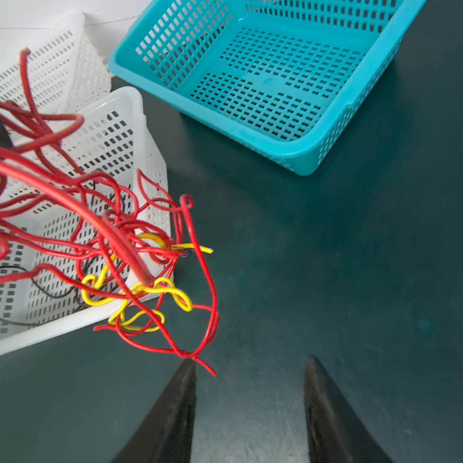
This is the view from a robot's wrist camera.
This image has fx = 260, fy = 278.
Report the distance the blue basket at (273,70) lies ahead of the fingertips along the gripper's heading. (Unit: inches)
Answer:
15.4 inches
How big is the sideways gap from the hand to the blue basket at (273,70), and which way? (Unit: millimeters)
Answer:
39 millimeters right
